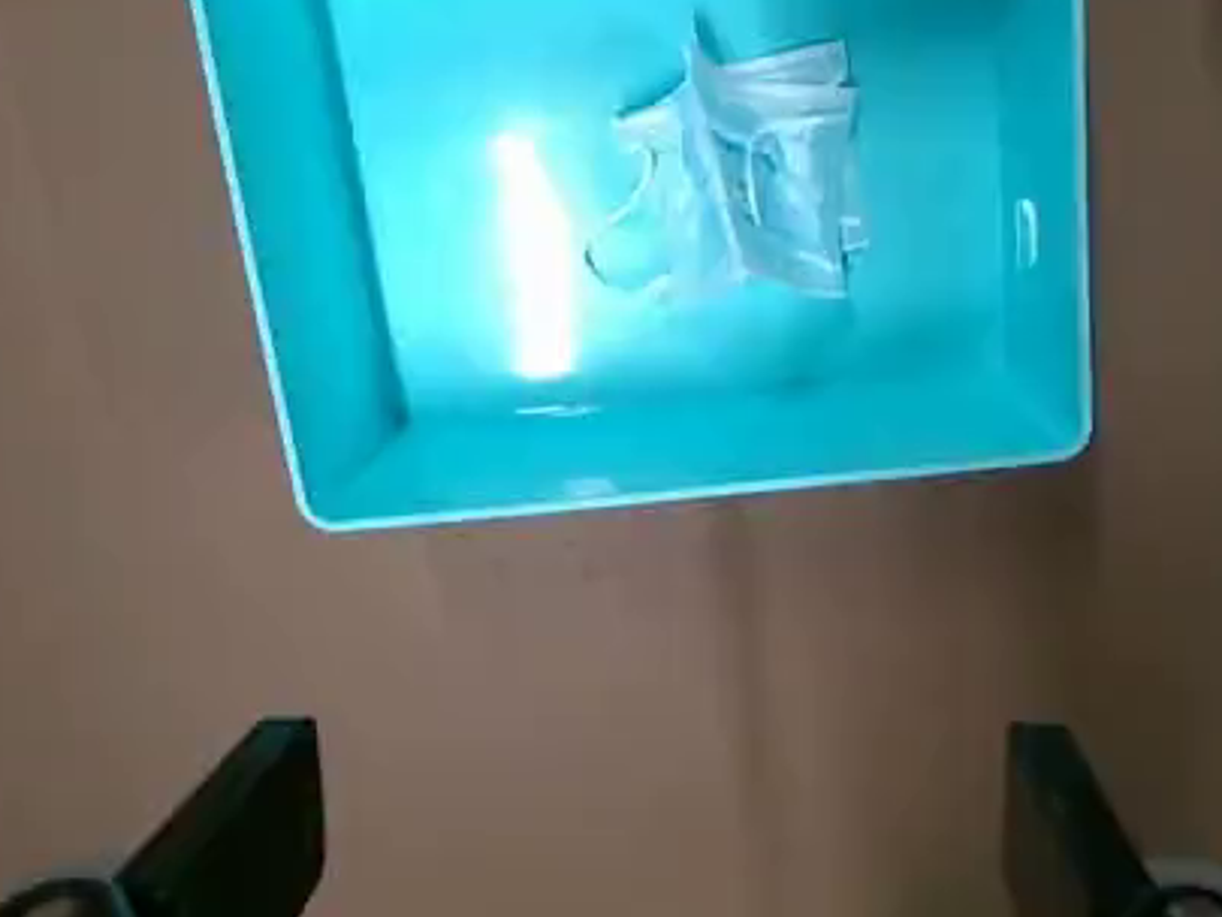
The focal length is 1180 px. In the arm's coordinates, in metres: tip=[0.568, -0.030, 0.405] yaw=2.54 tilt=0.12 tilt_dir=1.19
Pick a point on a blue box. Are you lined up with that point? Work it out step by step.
Blue box: pixel (429, 46)
Spot straight below the gripper: (706, 266)
Error right in the image ≈ -0.123 m
Error up in the image ≈ 0.100 m
Image right, in the arm's axes = (cos(yaw), sin(yaw)) = (cos(2.54), sin(2.54)) = (-0.824, 0.566)
Image up, in the arm's axes = (-sin(yaw), cos(yaw)) = (-0.566, -0.824)
Move = error right × image right + error up × image up = -0.123 × (-0.824, 0.566) + 0.100 × (-0.566, -0.824) = (0.045, -0.152) m
Goal = tip + move = (0.568, -0.030) + (0.045, -0.152) = (0.613, -0.182) m
Length of the move = √(0.045² + (-0.152)²) = 0.159 m
Lined up (within 0.02 m)? 0.159 ≥ 0.02, so no
